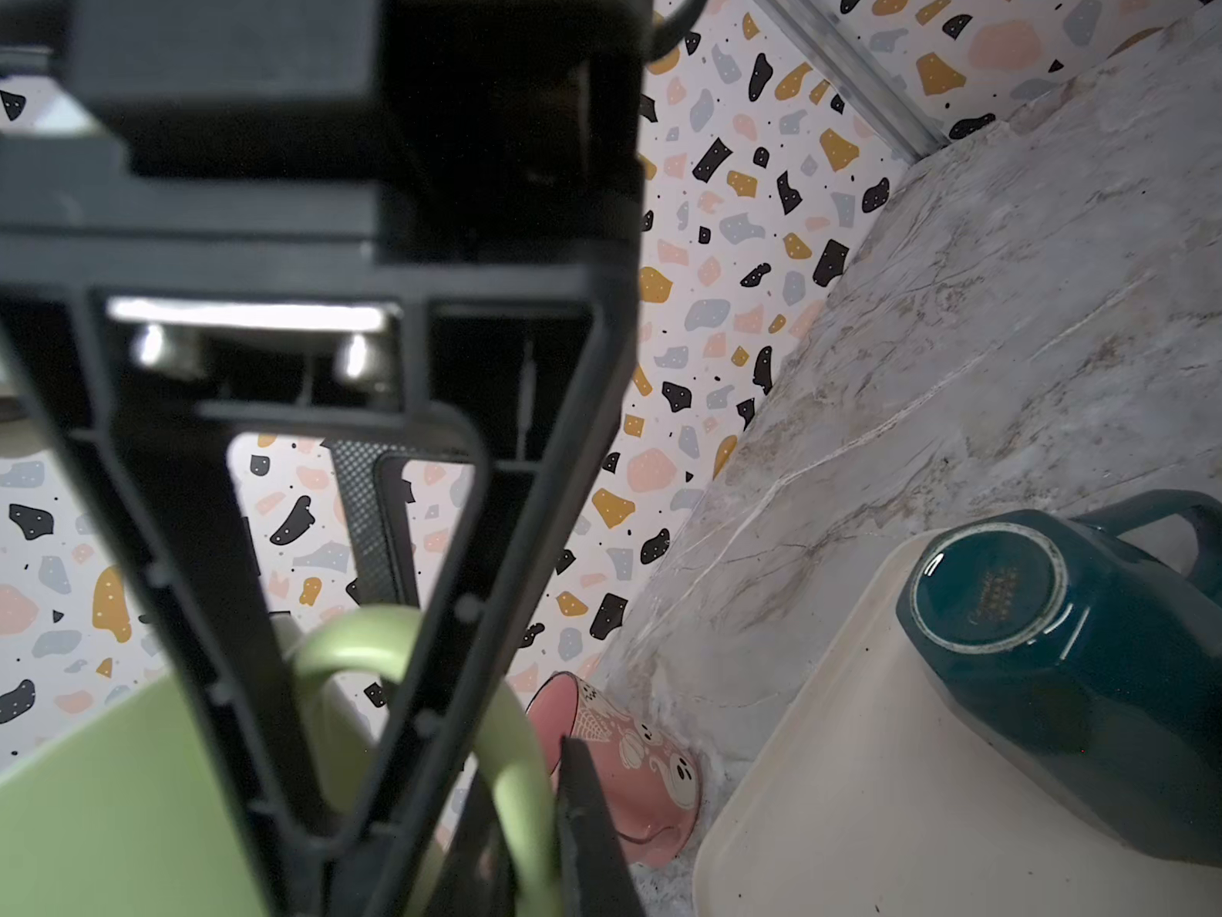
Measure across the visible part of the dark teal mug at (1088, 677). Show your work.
Actual size ≈ 10.5 cm
Opposite edges: (1070, 519), (1106, 828)
Size in pixels = √((1106 - 1070)² + (828 - 519)²) = 311 px
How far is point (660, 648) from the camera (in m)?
0.522
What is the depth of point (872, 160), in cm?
65.6
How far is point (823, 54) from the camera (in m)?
0.618
